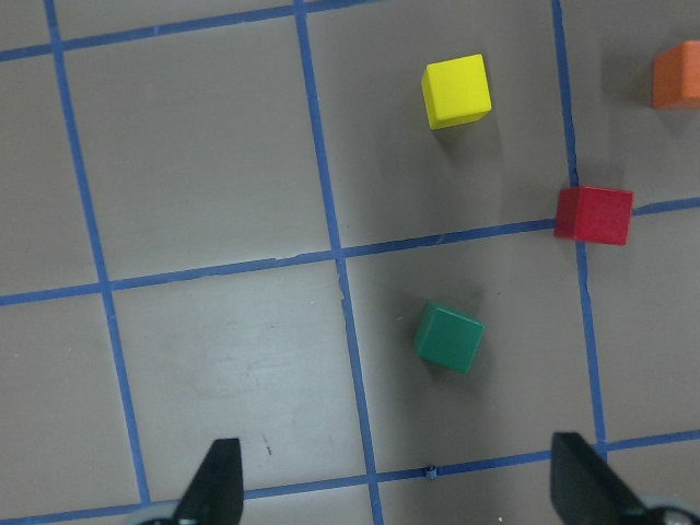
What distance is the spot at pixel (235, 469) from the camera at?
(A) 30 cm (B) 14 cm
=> B
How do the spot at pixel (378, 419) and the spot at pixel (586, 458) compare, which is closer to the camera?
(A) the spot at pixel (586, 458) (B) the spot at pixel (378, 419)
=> A
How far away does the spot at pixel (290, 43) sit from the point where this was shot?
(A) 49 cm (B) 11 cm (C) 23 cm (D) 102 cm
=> A
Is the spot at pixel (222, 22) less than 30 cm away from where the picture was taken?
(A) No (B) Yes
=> A
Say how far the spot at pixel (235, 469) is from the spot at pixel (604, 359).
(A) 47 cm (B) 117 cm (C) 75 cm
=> A
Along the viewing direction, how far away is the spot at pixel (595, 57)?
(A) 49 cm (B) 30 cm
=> A
